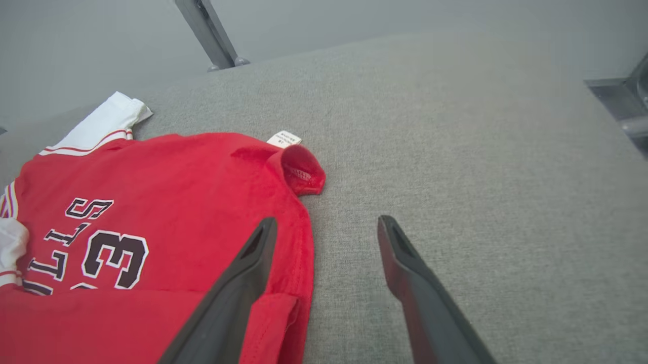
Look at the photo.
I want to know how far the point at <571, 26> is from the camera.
I'd say 48.3cm.
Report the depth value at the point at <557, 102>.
Looks like 21.2cm.
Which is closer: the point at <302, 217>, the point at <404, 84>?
The point at <302, 217>, I think.
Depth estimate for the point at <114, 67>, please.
The depth is 65.3cm.
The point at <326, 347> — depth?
About 15.0cm from the camera.
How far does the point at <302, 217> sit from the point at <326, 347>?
roughly 8.5cm
